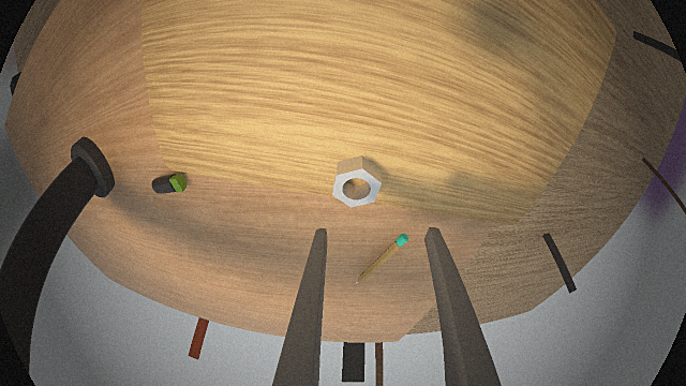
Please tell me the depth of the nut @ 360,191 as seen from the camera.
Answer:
approx. 7 in
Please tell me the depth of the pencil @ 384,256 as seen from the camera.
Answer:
approx. 9 in
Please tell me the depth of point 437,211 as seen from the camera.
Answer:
approx. 8 in
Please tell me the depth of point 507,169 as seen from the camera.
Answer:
approx. 6 in
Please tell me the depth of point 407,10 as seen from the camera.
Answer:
approx. 4 in
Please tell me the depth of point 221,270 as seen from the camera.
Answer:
approx. 12 in
